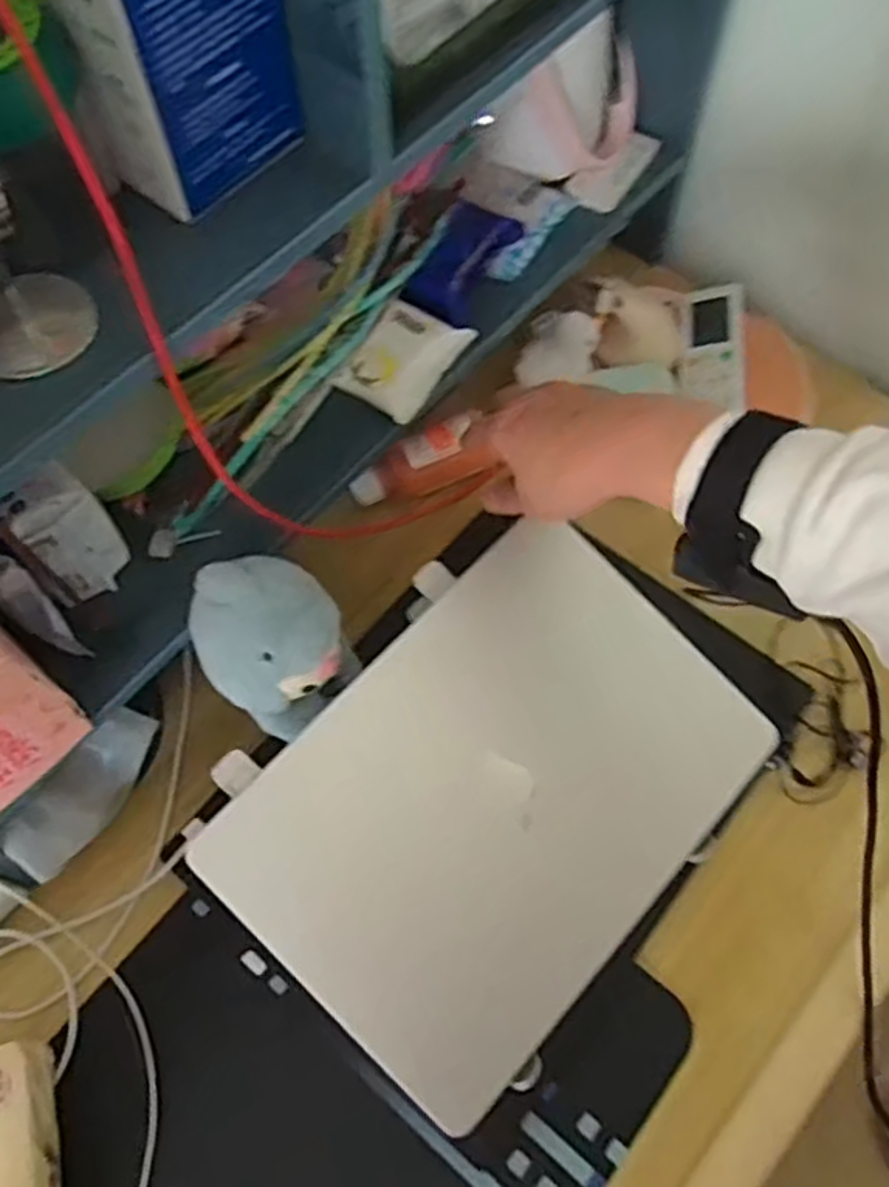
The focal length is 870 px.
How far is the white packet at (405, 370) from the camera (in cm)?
59.3
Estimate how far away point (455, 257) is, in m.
0.594
